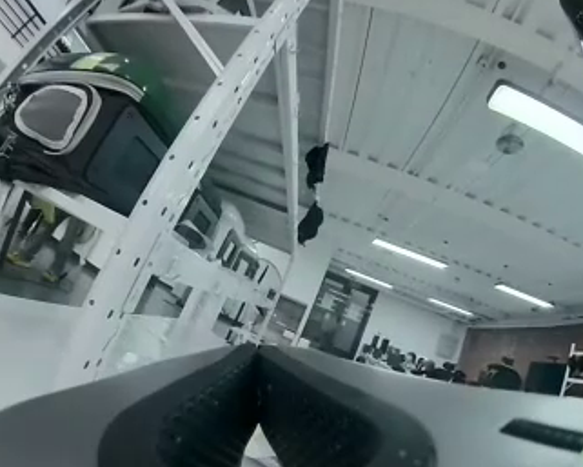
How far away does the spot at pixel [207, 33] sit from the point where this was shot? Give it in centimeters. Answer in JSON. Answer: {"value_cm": 44.8}
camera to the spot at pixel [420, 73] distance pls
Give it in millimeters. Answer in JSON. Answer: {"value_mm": 1798}
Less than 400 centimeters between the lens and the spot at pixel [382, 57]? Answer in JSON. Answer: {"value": true}
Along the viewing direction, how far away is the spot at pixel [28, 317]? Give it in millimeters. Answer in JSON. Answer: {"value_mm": 558}
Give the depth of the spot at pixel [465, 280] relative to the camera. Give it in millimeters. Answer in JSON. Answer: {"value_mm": 4740}
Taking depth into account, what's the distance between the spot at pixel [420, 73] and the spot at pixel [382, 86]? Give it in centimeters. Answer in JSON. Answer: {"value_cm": 34.1}
